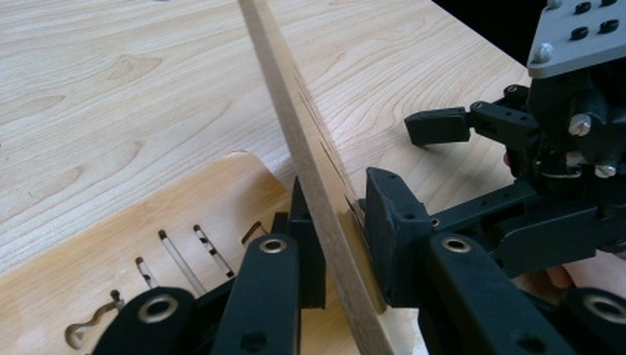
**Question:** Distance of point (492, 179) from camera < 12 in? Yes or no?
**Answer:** Yes.

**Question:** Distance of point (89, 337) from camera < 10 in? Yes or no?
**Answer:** Yes.

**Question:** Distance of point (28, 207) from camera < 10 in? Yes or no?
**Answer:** Yes.

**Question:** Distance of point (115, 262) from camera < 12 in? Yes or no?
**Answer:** Yes.

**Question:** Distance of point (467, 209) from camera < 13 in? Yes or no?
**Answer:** Yes.

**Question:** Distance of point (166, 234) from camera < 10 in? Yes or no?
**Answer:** Yes.

